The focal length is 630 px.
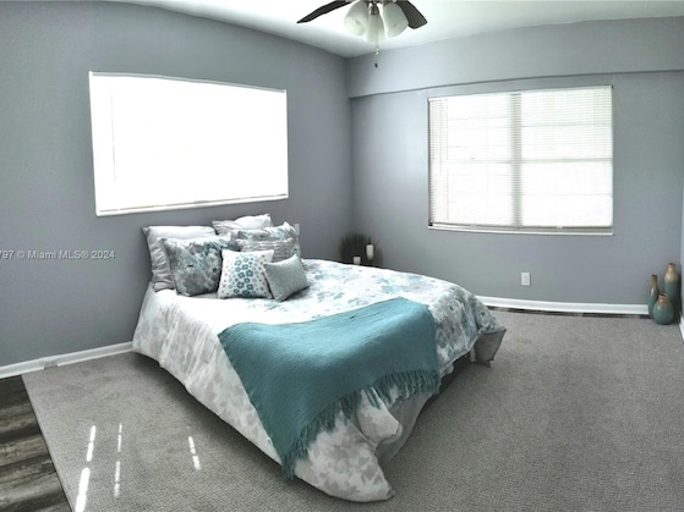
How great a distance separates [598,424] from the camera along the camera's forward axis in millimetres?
3148

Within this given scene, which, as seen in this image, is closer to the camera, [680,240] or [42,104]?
[42,104]

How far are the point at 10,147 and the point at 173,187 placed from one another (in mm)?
1194

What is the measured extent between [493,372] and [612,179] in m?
2.24

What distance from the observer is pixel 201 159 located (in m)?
4.99

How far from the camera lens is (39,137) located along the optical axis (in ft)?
13.1

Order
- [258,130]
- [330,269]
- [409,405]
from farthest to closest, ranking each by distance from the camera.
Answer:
[258,130] → [330,269] → [409,405]

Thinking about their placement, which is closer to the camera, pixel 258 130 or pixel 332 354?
pixel 332 354

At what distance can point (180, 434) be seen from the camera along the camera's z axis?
3171mm

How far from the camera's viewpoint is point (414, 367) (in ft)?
10.0

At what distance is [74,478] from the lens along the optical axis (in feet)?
9.06

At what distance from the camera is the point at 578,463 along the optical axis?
109 inches

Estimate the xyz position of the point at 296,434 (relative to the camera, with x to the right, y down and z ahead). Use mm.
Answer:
(-187, 739, 2604)

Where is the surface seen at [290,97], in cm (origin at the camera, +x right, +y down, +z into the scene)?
(-46, -142, 560)

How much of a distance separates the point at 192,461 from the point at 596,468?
180 cm

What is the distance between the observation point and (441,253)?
5.95m

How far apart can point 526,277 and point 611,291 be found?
693 millimetres

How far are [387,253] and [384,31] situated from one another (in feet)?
10.2

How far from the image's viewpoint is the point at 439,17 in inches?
188

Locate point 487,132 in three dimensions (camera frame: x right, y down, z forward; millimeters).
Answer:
(1297, -1101, 5586)

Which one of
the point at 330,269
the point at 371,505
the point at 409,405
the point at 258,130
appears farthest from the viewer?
the point at 258,130

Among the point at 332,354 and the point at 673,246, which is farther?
the point at 673,246

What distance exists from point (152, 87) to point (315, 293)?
6.50ft
